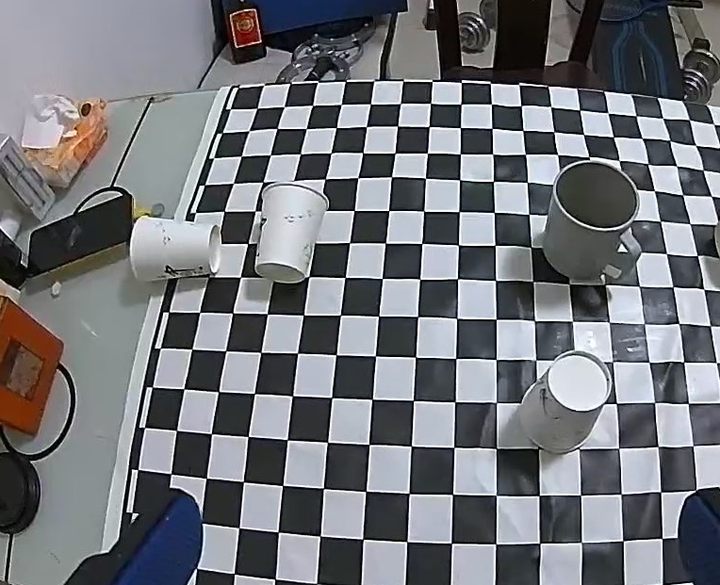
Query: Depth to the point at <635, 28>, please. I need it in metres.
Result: 1.638 m
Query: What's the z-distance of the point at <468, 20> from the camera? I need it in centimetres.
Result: 179.4 cm
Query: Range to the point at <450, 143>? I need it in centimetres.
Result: 69.7 cm
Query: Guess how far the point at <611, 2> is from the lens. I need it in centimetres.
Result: 168.1 cm
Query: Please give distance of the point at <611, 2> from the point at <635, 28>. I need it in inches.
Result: 5.4 in
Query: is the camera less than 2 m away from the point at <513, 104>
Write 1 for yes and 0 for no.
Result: 1
